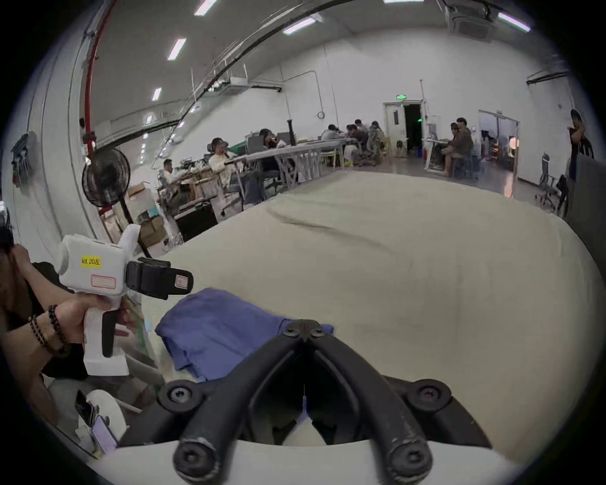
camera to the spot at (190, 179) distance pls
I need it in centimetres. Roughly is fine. I'd say 332cm.
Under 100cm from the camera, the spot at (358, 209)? Yes
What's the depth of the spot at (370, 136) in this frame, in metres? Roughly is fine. I'd say 3.70m.
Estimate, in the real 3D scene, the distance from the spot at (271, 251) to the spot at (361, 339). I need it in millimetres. The distance is about 327mm.
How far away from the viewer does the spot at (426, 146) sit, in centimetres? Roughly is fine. Its depth is about 447cm.
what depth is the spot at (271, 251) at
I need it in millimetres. The spot at (271, 251) sits about 483mm away.
